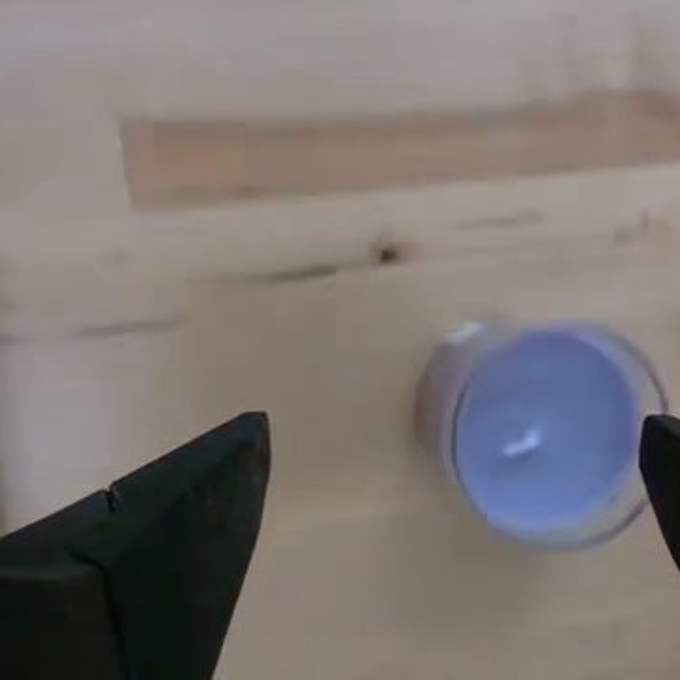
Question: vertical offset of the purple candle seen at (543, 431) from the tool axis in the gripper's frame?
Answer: 26 mm down

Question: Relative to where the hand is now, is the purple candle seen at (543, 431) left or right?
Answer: right

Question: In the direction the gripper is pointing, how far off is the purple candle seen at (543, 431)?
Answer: 58 mm

